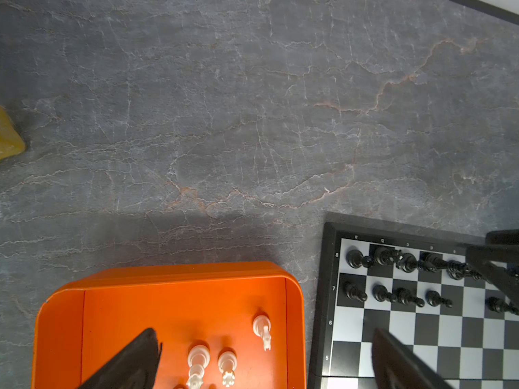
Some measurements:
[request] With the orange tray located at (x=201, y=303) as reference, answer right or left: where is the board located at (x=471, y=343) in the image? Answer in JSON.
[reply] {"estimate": "right"}
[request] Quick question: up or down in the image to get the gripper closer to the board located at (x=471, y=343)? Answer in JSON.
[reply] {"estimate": "down"}
